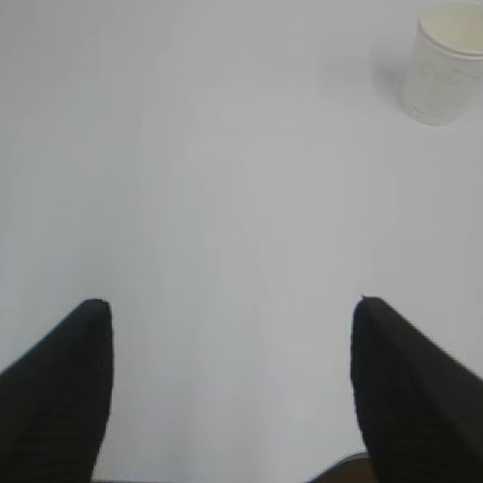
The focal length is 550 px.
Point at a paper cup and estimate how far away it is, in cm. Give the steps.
Pixel: (462, 36)
Opposite edges: (416, 38), (476, 80)
Apparent span = √((476 - 416)² + (80 - 38)²) = 73 px
Actual span ≈ 5.9 cm
Depth = focal length · actual span / apparent span = 550 · 5.9 / 73 = 44.5 cm
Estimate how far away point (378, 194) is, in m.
0.453
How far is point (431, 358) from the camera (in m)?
0.091
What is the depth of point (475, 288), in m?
0.402
